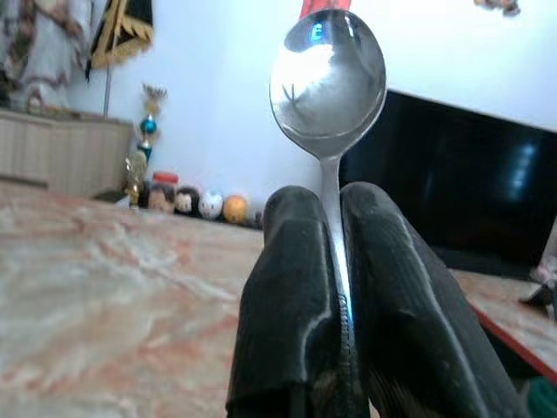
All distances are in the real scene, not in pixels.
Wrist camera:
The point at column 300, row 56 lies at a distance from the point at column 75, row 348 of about 14.3 inches.
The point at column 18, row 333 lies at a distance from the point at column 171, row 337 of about 5.8 inches.
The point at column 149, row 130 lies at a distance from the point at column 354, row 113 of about 59.2 inches.
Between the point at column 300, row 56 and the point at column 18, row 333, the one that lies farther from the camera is the point at column 18, row 333.
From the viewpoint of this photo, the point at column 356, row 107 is 4.4 inches away.
